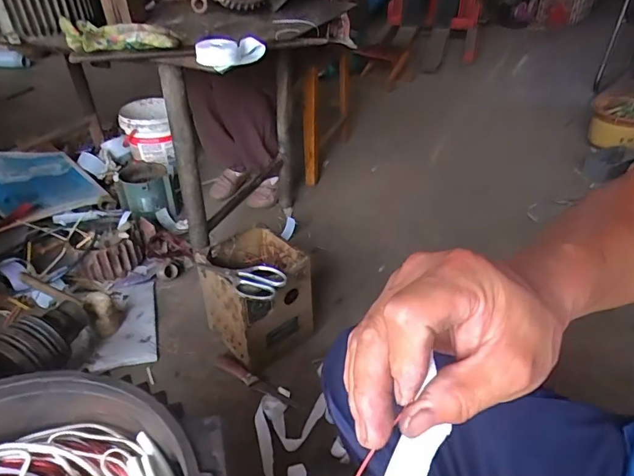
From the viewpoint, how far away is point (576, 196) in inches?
63.49

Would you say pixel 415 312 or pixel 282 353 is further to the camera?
pixel 282 353

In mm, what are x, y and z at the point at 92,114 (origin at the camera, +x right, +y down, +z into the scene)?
(-907, -497, 1866)

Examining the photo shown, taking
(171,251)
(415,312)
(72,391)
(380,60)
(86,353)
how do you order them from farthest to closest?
(380,60) → (171,251) → (86,353) → (72,391) → (415,312)

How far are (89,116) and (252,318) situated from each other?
1.406 metres

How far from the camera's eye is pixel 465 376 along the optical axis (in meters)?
0.212

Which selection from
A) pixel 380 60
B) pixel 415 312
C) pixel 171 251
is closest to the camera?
pixel 415 312

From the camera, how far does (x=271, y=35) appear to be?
3.395 feet

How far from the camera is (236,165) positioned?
1.692 meters

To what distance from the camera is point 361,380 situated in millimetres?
218

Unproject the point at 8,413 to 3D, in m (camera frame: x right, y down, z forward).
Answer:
(-0.339, 0.193, 0.508)

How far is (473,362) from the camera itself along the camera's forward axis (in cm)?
21.5

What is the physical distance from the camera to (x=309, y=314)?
3.618 feet

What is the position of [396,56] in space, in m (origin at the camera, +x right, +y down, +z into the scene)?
(0.388, -0.886, 2.254)

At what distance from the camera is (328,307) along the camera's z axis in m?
1.215

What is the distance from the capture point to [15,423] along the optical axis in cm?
51.4

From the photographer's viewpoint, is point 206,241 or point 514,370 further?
point 206,241

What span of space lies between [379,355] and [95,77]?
6.917 feet

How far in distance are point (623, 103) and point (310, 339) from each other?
4.621ft

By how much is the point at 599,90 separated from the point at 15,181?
7.652 ft

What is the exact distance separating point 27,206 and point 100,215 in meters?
0.210

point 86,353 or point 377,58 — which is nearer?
point 86,353

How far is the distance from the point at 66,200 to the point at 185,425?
1334 millimetres
